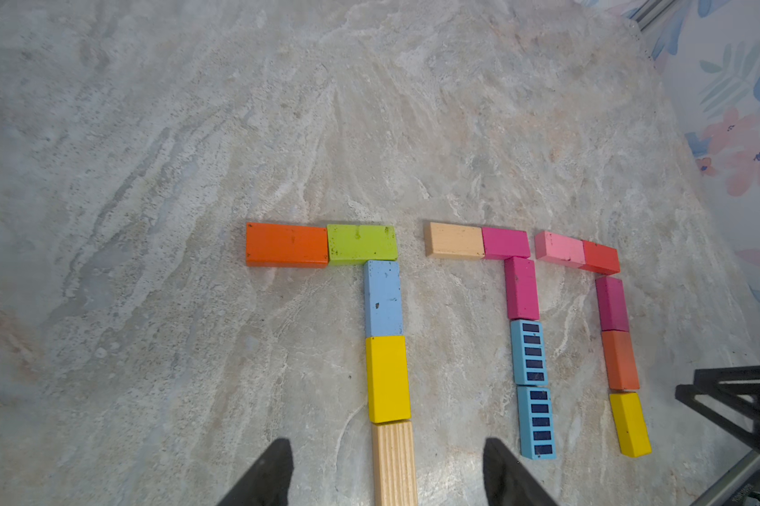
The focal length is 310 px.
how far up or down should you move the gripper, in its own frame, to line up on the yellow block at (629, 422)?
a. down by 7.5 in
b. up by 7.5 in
a
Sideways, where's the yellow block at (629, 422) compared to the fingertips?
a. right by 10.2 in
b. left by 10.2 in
a
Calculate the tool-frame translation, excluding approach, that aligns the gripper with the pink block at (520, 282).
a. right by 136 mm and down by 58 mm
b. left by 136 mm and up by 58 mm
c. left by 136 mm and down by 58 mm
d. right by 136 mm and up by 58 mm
a
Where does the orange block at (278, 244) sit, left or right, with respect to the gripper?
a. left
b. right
a
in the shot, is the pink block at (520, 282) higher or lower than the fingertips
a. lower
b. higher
b
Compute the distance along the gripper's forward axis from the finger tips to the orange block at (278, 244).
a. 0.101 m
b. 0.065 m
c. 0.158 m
c
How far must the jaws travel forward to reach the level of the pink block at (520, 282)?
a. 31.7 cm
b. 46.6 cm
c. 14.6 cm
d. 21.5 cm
d
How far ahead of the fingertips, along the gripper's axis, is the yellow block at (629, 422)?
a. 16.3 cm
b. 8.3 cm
a
